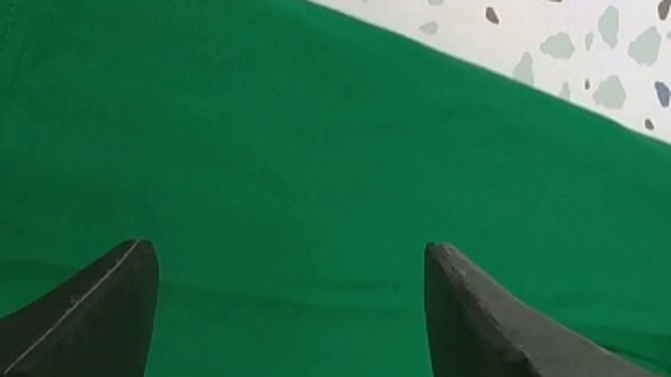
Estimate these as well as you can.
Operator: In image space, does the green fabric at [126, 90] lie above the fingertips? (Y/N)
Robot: Y
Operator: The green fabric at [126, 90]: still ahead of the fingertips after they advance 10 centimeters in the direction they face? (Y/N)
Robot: N
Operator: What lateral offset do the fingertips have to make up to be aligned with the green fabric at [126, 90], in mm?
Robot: left 56 millimeters
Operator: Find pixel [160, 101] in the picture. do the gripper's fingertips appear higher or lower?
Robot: lower
